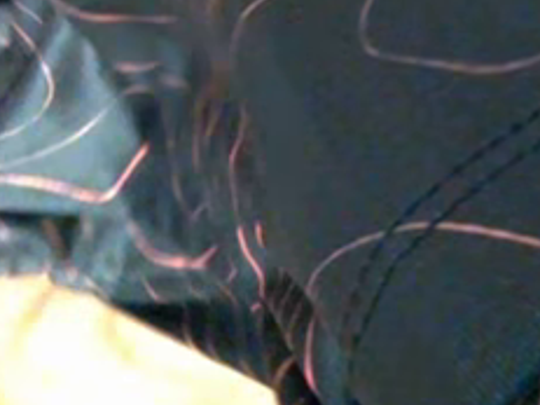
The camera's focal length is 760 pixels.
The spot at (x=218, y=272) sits 29.3 cm from the camera.
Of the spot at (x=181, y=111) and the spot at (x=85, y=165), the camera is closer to the spot at (x=181, y=111).
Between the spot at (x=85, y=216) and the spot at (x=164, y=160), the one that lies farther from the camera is the spot at (x=85, y=216).
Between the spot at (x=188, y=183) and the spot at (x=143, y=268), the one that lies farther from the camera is the spot at (x=143, y=268).
